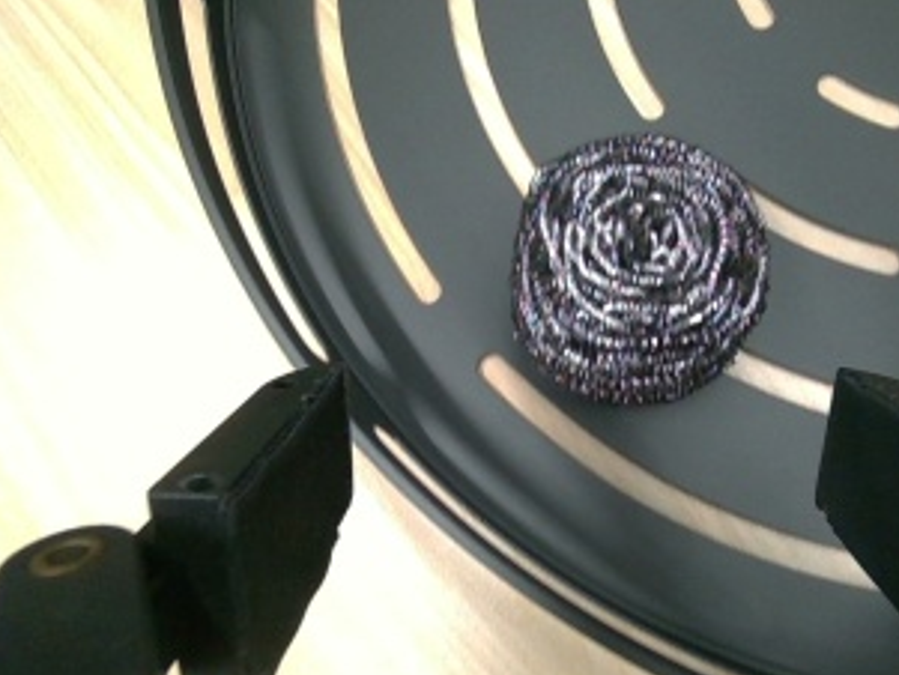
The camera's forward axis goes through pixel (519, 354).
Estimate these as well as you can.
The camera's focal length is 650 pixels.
Along the camera axes (x right, y up, z backward), how far is the steel-wool scrubber ball from the camera in each direction? Give signed values in meters.

(0.025, 0.015, -0.134)

